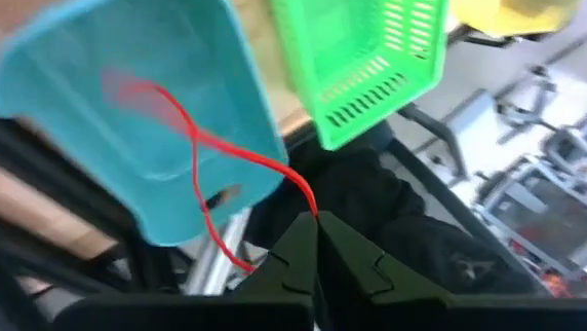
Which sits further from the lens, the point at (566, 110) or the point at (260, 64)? the point at (566, 110)
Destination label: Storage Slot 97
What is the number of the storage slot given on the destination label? Storage Slot 97
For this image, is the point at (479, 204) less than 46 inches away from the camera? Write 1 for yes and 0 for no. 0
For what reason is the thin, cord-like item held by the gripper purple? The thin, cord-like item held by the gripper is not purple; it is red.
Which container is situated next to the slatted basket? A blue plastic bin is situated next to the slatted basket.
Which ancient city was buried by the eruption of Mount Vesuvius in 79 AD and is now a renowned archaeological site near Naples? The ancient city of Pompeii was buried by the eruption of Mount Vesuvius in 79 AD.
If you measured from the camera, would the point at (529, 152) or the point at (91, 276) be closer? The closer one is the point at (91, 276).
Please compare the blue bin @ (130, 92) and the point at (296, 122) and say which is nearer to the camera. The blue bin @ (130, 92) is nearer the lens.
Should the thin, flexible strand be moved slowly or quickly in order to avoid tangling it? Slowly
